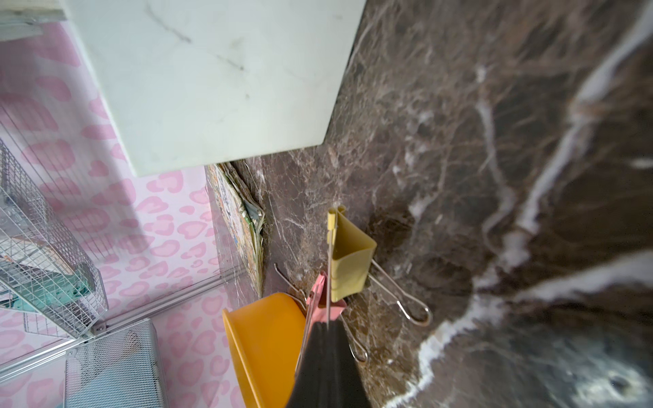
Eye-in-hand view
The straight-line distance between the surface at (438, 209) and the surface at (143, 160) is 0.111 metres.
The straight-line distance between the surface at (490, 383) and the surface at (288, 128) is 0.130 metres.
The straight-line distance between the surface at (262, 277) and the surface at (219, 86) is 0.294 metres.
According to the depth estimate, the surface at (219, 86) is 0.081 metres from the camera.
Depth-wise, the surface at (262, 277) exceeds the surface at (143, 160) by 0.250 metres.
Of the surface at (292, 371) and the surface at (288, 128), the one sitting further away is the surface at (292, 371).
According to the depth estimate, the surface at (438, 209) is 0.087 metres from the camera.
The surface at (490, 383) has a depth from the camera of 0.087 metres.
